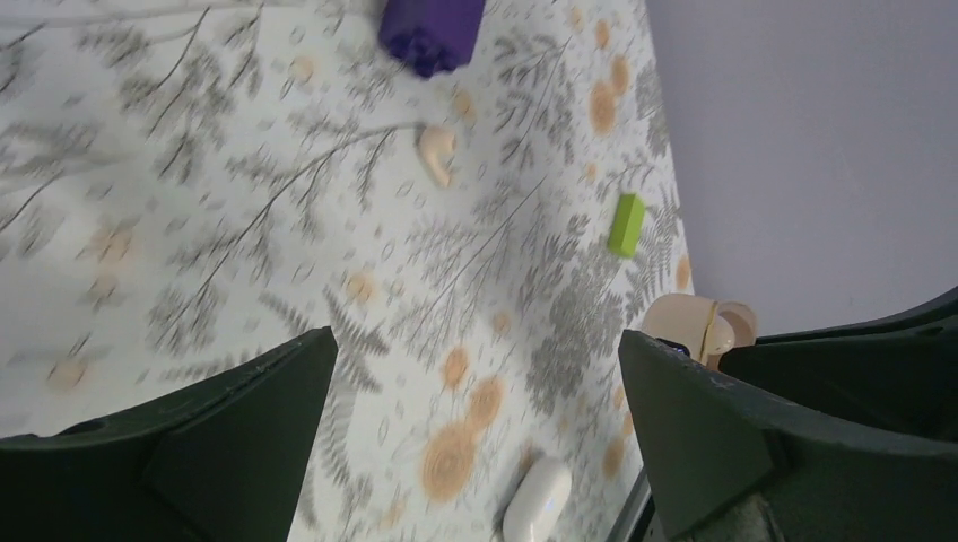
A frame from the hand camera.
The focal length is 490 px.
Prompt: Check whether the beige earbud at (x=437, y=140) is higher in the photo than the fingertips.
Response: yes

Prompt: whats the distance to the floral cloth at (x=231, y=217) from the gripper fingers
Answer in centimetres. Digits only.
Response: 10.5

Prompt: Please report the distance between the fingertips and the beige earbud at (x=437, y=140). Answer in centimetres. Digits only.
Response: 13.4

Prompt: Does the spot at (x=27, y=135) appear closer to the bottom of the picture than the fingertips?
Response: no

